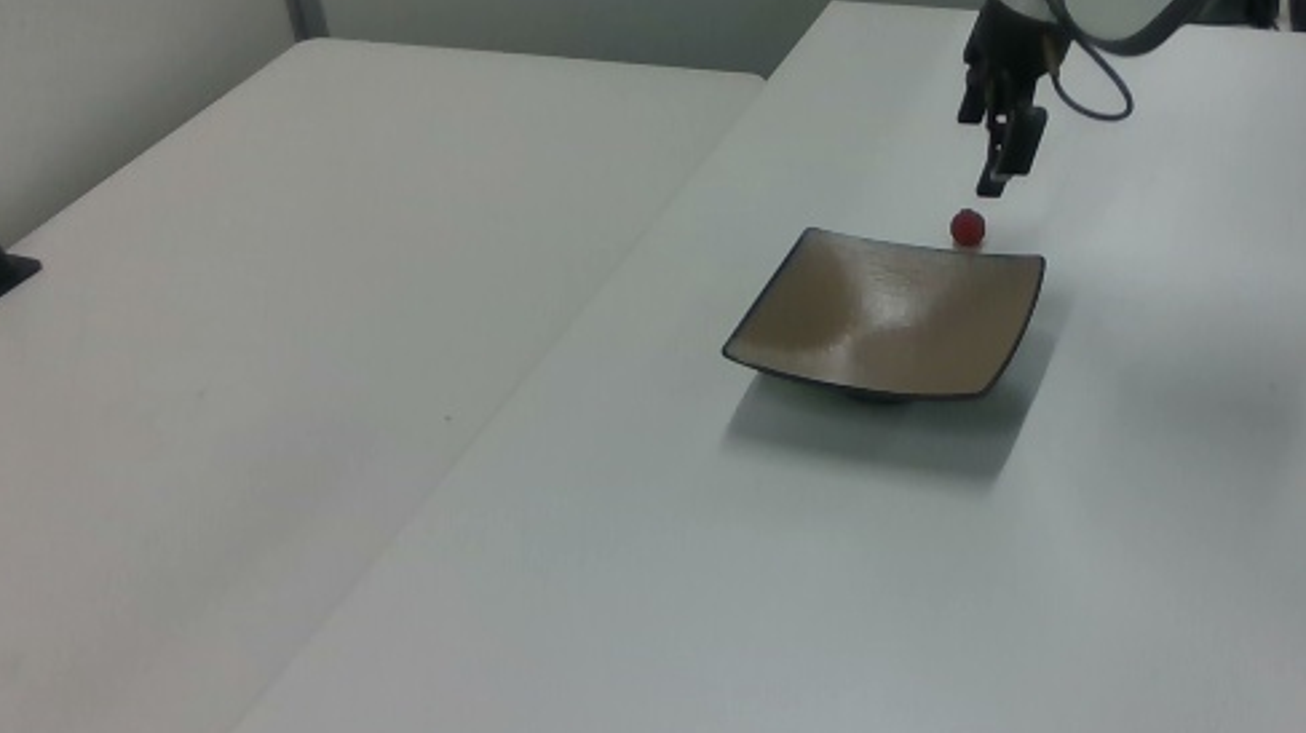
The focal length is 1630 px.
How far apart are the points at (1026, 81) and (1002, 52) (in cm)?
3.2
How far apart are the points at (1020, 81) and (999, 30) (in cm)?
4.6
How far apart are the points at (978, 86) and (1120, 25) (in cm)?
30.6
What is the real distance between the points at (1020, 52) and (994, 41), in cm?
2.3
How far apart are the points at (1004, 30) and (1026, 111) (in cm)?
6.3
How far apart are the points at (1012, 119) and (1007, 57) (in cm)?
4.7
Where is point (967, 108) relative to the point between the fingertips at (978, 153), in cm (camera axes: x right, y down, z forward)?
-0.7, -4.2, 1.6
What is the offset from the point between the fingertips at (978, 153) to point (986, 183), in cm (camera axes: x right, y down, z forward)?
0.1, 3.1, -4.0
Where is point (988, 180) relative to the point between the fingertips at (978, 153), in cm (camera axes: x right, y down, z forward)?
0.2, 3.0, -4.5
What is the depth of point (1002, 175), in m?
1.33
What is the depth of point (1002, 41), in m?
1.26
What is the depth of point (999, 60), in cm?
127.4
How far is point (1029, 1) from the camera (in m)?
1.22
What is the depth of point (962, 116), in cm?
141.0
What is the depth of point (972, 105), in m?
1.40
